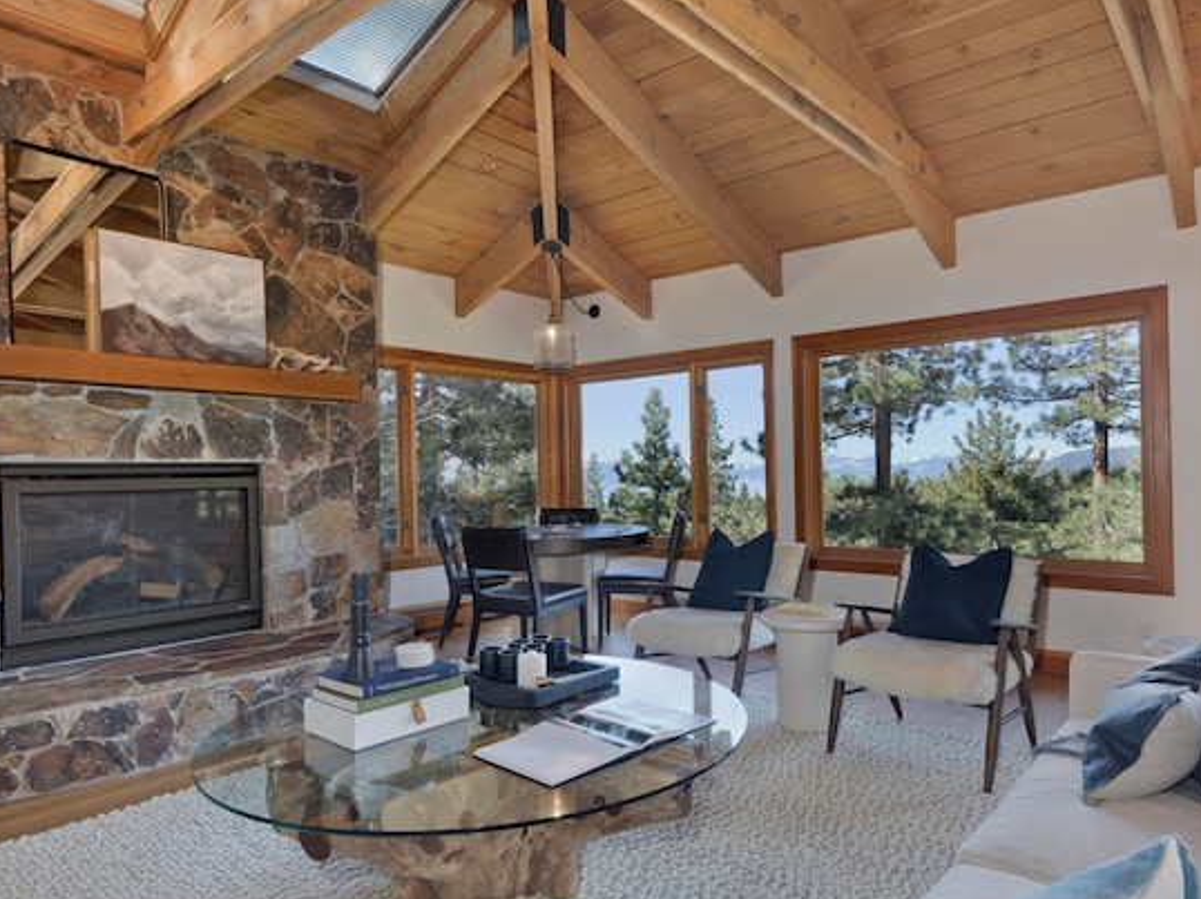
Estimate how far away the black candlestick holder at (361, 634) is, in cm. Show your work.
Edges: (360, 571), (359, 684)
Real size ≈ 31.1 cm
Size in the image = sqrt((360 - 359)^2 + (684 - 571)^2) = 113 px
Focal length ≈ 780 px
Depth = focal length * real size / size in the image = 780 * 31.1 / 113 = 214.7 cm
